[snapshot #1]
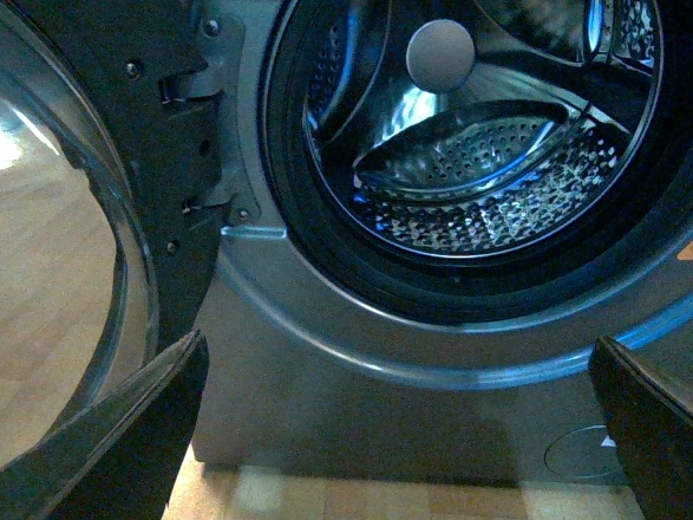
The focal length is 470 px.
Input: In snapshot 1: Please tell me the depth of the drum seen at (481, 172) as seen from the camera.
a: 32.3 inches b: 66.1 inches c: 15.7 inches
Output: a: 32.3 inches
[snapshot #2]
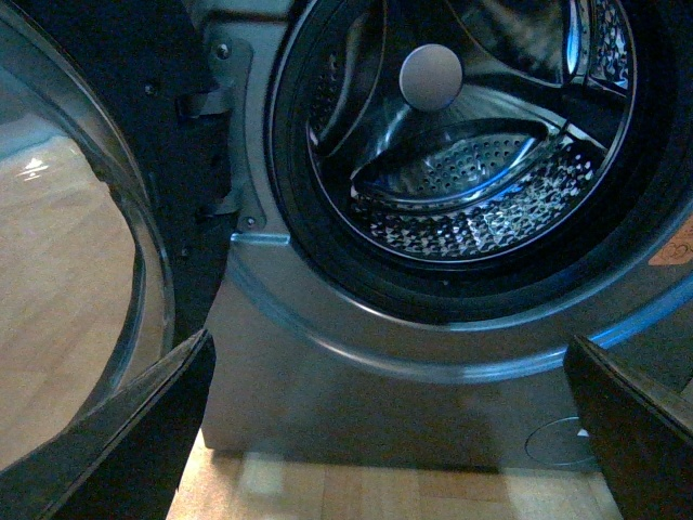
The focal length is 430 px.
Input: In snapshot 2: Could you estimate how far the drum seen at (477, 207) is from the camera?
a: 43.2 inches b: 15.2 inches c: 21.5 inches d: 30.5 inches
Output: d: 30.5 inches
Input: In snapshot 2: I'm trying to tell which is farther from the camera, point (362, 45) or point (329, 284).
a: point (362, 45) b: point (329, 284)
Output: a: point (362, 45)
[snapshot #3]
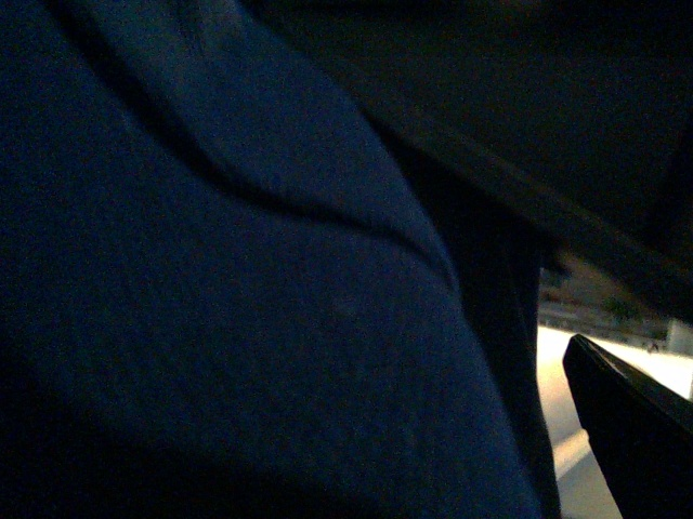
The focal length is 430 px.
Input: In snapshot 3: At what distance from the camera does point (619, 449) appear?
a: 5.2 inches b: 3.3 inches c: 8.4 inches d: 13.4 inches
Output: b: 3.3 inches
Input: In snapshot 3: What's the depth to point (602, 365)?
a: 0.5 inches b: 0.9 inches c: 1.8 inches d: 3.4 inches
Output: d: 3.4 inches
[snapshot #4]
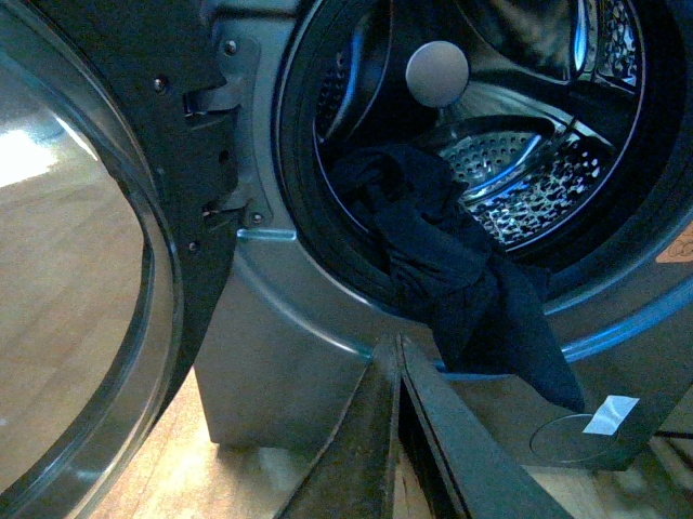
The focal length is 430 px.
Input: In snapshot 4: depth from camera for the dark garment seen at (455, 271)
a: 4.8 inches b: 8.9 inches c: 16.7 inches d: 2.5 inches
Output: c: 16.7 inches
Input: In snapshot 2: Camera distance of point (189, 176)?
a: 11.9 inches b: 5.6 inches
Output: a: 11.9 inches
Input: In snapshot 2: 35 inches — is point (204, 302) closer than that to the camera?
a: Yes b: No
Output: a: Yes
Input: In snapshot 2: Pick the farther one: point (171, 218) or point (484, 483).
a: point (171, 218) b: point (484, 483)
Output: b: point (484, 483)
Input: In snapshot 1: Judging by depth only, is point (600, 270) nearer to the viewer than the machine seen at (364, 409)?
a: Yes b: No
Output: a: Yes
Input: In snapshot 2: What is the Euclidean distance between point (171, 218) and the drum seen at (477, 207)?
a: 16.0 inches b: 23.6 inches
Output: b: 23.6 inches
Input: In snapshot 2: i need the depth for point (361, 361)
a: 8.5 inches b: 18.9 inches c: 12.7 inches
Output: b: 18.9 inches
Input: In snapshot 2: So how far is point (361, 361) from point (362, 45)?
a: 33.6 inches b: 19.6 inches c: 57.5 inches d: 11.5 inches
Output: b: 19.6 inches
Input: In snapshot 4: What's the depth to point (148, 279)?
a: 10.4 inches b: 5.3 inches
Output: a: 10.4 inches
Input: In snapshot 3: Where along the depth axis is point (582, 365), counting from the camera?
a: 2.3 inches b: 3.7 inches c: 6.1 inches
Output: b: 3.7 inches
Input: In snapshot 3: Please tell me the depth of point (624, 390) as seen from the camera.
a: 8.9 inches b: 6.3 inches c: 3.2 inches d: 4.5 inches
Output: c: 3.2 inches
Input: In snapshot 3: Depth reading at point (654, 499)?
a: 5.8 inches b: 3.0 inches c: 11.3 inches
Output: b: 3.0 inches
